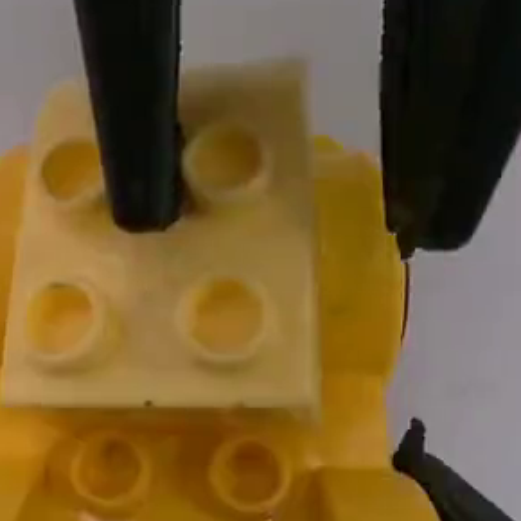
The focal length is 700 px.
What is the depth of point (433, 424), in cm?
10.9
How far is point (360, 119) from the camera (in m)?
0.142
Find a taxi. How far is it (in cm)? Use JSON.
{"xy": [184, 453], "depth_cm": 8.1}
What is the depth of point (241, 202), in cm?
7.6
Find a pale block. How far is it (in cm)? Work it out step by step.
Position in the image: (273, 256)
Opposite edges: (17, 235), (313, 235)
Size in the image = 313 - 17 = 296 px
Real size: about 3.3 cm
Depth = focal length * real size / size in the image = 700 * 3.3 / 296 = 7.8 cm
